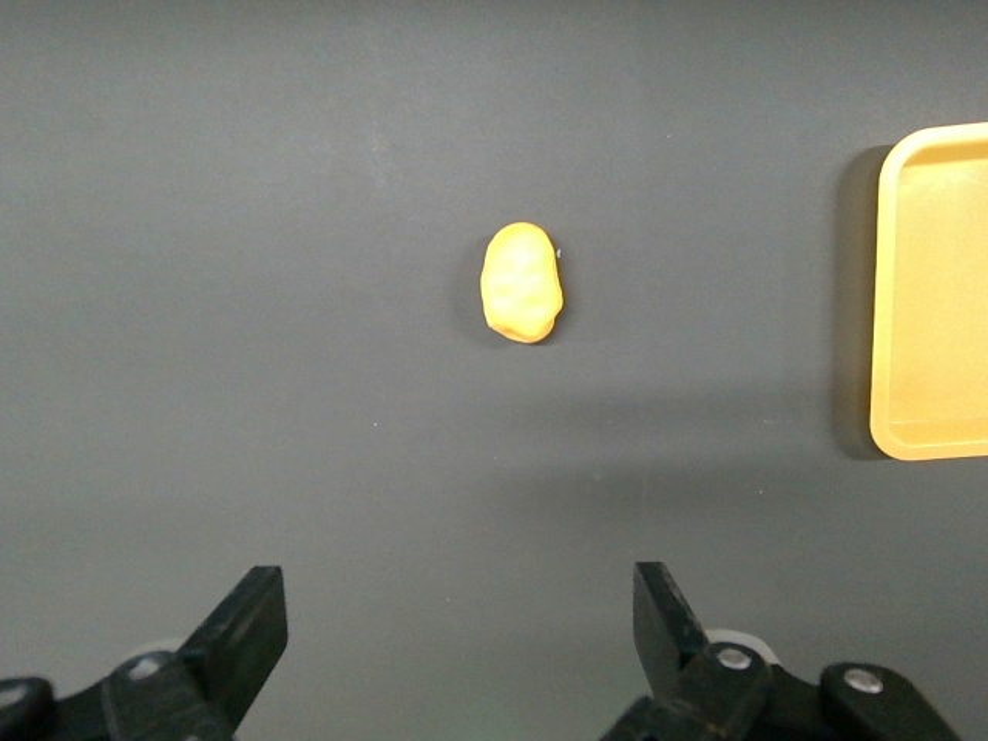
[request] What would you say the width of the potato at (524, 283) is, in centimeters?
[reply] It measures about 6.3 centimeters.
